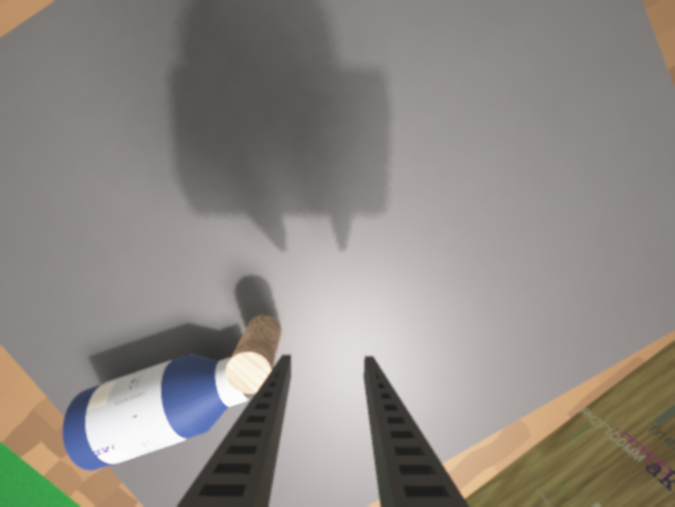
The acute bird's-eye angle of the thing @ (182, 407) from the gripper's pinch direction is 20°.
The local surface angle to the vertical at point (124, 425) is 76°.
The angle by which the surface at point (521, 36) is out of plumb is 90°.
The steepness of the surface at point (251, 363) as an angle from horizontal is 0°.
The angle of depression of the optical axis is 79°.
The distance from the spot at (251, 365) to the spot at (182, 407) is 2 in.
